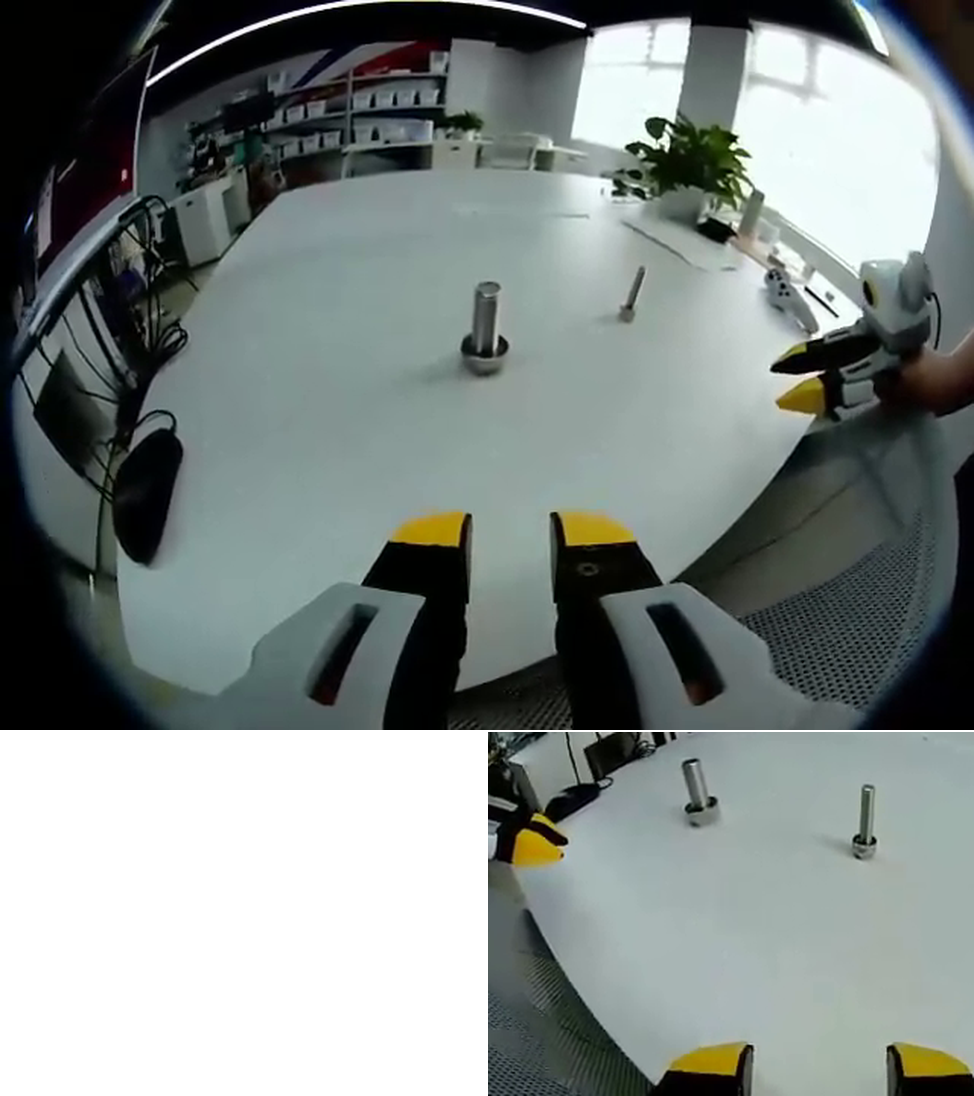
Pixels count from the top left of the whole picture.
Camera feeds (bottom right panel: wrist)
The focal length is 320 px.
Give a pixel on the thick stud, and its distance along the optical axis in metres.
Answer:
[697,789], 0.302 metres

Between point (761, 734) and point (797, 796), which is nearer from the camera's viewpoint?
point (797, 796)

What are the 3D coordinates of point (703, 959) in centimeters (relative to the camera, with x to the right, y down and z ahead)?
(-1.8, 3.0, 20.6)

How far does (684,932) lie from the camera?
227 mm

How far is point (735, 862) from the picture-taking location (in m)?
0.27

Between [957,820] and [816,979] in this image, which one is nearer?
[816,979]

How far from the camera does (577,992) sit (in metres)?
0.21

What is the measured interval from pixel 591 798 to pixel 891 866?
0.48 metres

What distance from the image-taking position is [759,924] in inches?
8.45

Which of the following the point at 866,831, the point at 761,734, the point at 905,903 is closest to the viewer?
the point at 905,903

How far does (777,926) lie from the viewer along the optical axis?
209mm

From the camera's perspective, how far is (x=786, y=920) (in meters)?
0.21

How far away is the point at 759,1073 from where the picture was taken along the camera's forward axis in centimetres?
14.7

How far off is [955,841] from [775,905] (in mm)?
173

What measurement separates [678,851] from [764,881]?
103 mm

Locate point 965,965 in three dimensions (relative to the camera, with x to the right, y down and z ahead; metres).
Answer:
(0.138, 0.033, 0.150)

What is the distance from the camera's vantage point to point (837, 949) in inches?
7.29

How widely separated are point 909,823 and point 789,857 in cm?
12.3
